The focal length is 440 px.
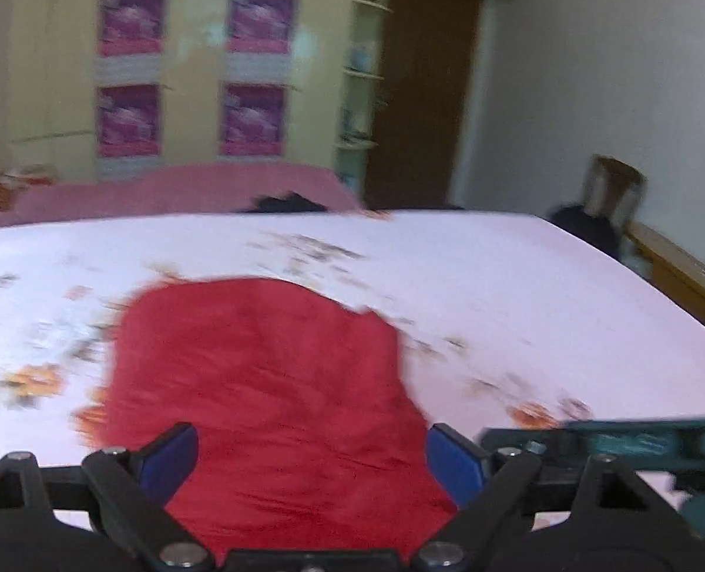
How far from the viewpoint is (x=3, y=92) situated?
166.2 centimetres

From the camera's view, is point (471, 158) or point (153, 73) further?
point (471, 158)

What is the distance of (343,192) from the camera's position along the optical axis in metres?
1.84

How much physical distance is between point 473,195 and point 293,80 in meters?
1.79

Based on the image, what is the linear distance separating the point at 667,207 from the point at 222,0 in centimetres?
260.4

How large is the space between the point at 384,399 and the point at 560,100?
2.87m

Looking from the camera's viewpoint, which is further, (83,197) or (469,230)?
(83,197)

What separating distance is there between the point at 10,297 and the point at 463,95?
11.315 feet

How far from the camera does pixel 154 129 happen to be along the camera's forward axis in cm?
220.8

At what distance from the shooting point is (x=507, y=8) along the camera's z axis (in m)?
2.71

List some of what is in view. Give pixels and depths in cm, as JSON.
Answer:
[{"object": "floral pink bedsheet", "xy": [530, 292], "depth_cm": 65.8}, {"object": "red quilted jacket", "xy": [266, 374], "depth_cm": 27.9}, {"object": "brown door", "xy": [425, 87], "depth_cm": 307.6}, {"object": "chair", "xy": [613, 192], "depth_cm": 208.9}]

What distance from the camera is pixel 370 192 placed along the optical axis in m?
3.32

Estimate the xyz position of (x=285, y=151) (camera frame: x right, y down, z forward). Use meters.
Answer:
(-0.396, -0.829, 2.551)

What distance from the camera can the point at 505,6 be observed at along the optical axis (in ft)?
8.94

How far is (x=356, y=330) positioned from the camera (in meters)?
0.32

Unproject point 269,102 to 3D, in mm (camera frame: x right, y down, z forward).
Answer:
(-463, -1087, 2378)

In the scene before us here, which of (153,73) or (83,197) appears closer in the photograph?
(83,197)

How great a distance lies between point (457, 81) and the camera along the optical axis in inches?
123.16
